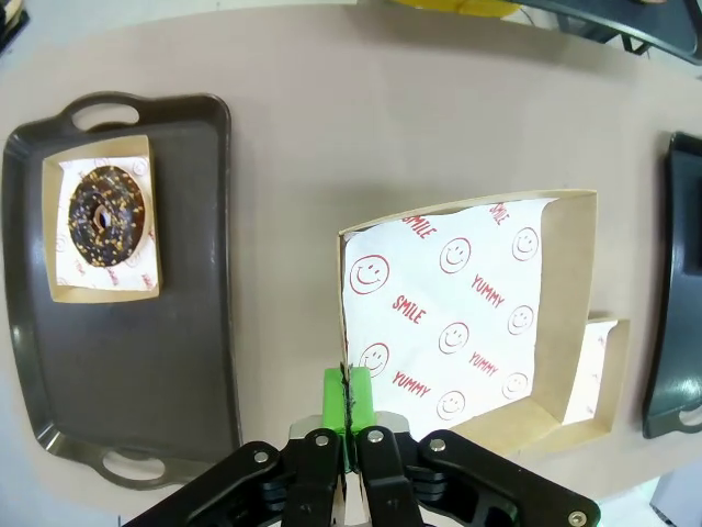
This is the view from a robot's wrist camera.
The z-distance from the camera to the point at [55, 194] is 0.317 m.
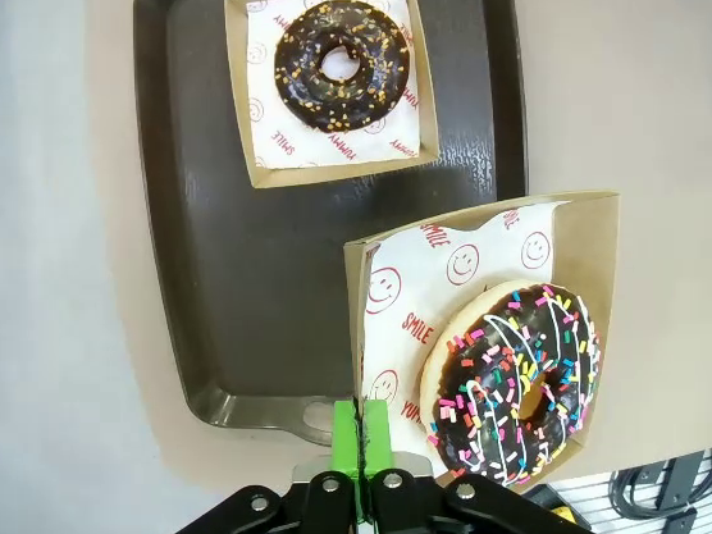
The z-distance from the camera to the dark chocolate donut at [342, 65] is 0.295 m.
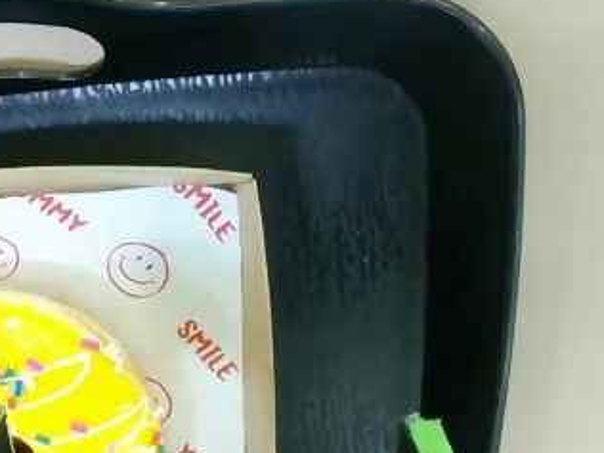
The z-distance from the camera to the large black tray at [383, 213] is 0.191 m.
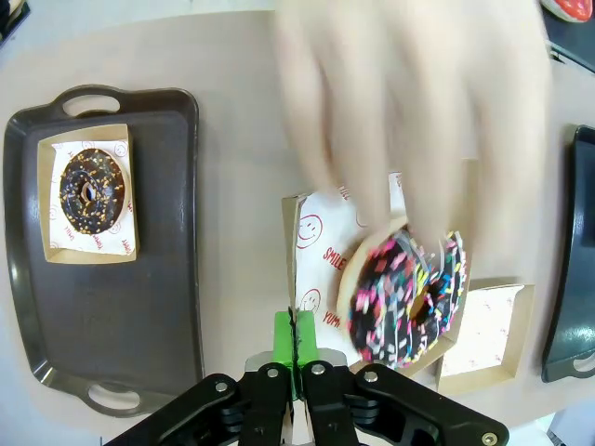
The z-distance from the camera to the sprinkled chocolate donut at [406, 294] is 0.173 m.
